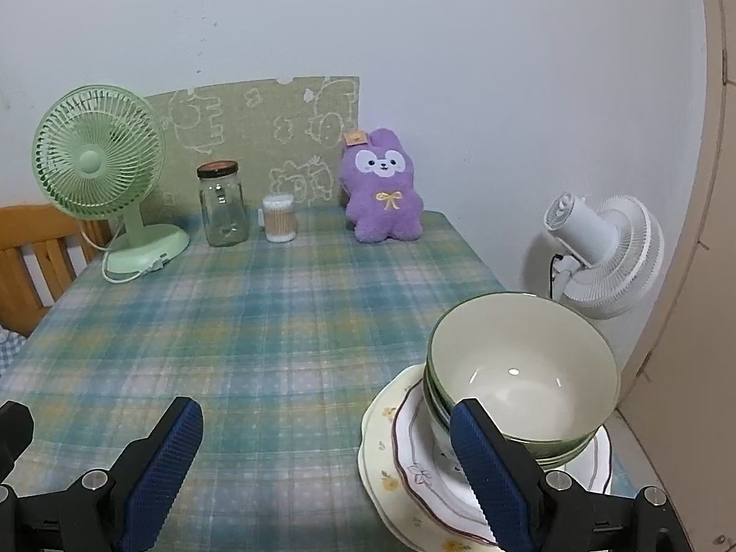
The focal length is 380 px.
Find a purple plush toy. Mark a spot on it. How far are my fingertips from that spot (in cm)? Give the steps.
Where the fingertips would meet: at (328, 406), depth ~ 12.9 cm
Purple plush toy: at (383, 209), depth ~ 60.0 cm
Forward = object depth - fingertip depth = 60.0 - 12.9 = 47.1 cm
Right of the fingertips ~ 9.5 cm
Down from the fingertips ~ -19.1 cm
Straight-line distance = sqrt(forward**2 + right**2 + down**2) = sqrt(47.1**2 + 9.5**2 + (-19.1)**2) = 51.7 cm
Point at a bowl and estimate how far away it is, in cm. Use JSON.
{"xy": [538, 368], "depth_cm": 23.0}
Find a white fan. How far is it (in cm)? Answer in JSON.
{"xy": [613, 241], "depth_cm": 58.8}
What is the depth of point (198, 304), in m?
0.485
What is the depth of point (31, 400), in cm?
33.0
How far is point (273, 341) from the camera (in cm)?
42.0
